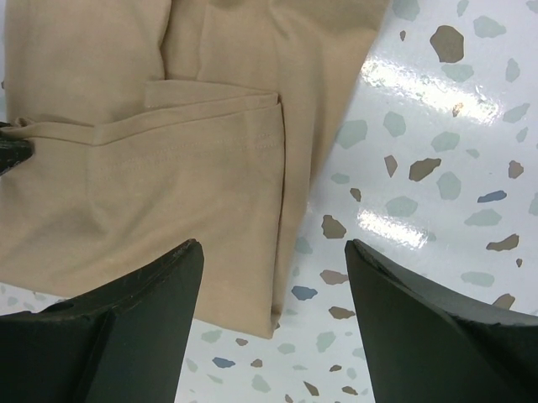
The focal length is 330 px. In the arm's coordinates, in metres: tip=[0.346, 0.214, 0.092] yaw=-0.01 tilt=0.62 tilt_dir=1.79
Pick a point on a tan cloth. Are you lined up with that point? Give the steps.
Tan cloth: at (146, 101)
Going straight down, the gripper lands at: (290, 206)
Offset right in the picture ≈ -0.096 m
Offset up in the picture ≈ 0.066 m
Picture right, in the arm's axes = (cos(yaw), sin(yaw)) = (cos(-0.01), sin(-0.01)) = (1.000, -0.010)
Picture up, in the arm's axes = (-sin(yaw), cos(yaw)) = (0.010, 1.000)
Move = offset right × picture right + offset up × picture up = -0.096 × (1.000, -0.010) + 0.066 × (0.010, 1.000) = (-0.095, 0.067) m
Target = tip + move = (0.346, 0.214) + (-0.095, 0.067) = (0.251, 0.281) m
Length of the move = √((-0.095)² + 0.067²) = 0.116 m
Lined up (within 0.02 m)? 0.116 ≥ 0.02, so no
